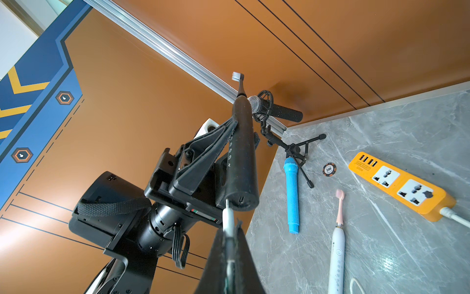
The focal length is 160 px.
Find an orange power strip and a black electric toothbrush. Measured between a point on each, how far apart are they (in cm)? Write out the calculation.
Orange power strip: at (399, 182), depth ≈ 30.6 cm
Black electric toothbrush: at (241, 158), depth ≈ 12.8 cm
Difference across the image ≈ 31.2 cm
Depth difference = 30.6 - 12.8 = 17.8 cm
Total distance = √(difference across the image² + depth difference²) = √(31.2² + 17.8²) = 35.9 cm
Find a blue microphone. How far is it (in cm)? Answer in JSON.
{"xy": [292, 195], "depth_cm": 52.0}
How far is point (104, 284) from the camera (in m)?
0.196
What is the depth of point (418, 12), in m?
0.278
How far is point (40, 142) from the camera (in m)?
0.511
